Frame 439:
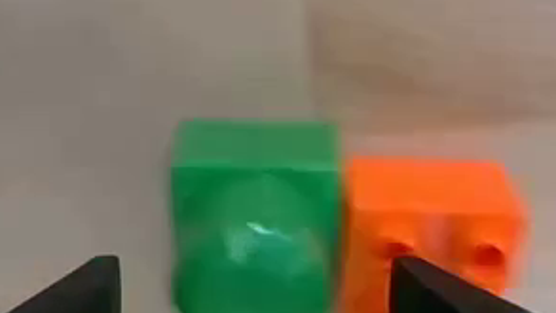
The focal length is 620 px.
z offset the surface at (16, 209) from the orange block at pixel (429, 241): 1.3 in.
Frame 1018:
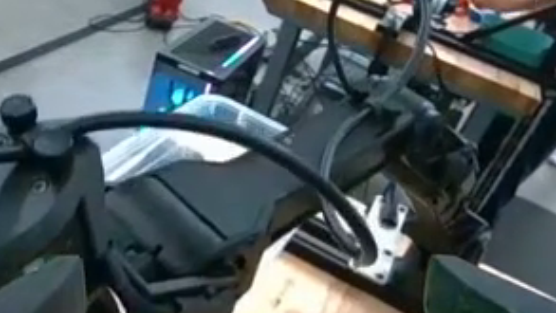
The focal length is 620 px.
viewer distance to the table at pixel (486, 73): 66.9 in.
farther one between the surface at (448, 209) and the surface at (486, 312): The surface at (448, 209).
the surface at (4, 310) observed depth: 3.0 in.
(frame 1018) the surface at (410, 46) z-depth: 66.5 in.
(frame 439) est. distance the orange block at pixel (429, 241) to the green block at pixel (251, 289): 1.3 in.
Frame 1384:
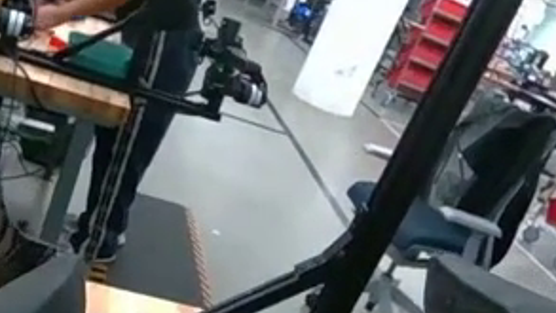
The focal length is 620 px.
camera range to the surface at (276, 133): 196.2 in.
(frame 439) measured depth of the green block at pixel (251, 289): 4.0 in.
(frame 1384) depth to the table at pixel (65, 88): 63.1 in.
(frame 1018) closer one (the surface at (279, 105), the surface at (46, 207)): The surface at (46, 207).
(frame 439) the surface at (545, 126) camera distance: 5.2 in.
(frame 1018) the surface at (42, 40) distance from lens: 115.1 in.
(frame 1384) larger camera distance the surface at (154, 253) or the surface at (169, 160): The surface at (169, 160).
